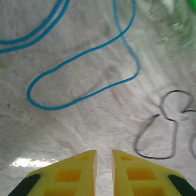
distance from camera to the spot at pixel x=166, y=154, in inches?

It's about 8.0 inches away.

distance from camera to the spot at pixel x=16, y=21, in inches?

It's about 3.4 inches away.

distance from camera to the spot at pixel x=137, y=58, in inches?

It's about 5.7 inches away.

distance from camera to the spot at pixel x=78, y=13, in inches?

It's about 4.2 inches away.

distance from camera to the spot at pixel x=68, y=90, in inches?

It's about 4.4 inches away.

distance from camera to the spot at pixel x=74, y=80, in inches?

It's about 4.5 inches away.

